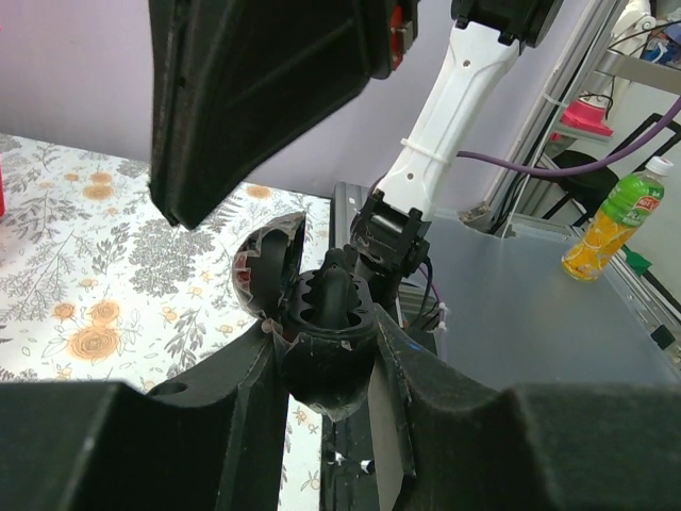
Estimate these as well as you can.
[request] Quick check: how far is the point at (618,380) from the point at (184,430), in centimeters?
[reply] Approximately 64.8cm
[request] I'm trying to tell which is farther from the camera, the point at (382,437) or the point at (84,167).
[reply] The point at (84,167)
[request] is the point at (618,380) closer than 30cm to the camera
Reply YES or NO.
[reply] NO
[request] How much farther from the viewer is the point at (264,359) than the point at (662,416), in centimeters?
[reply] Approximately 6.0cm
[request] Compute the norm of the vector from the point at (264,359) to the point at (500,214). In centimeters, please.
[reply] Approximately 75.9cm
